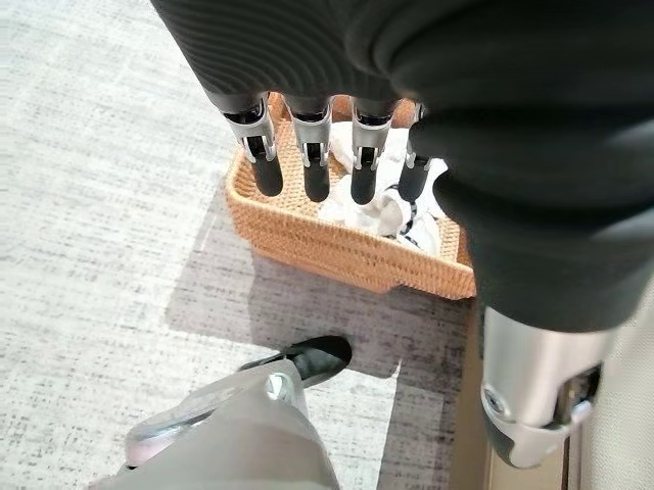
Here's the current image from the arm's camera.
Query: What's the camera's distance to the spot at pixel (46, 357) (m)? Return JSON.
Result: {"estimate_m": 0.451}
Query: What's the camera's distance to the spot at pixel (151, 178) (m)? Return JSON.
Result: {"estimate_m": 0.558}
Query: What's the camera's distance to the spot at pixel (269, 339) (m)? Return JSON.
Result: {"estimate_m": 0.520}
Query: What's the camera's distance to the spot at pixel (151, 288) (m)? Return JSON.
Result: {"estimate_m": 0.505}
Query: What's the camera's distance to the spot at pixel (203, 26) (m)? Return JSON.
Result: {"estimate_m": 0.069}
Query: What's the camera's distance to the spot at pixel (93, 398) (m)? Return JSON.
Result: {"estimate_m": 0.449}
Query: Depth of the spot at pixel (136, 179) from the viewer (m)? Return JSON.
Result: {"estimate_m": 0.552}
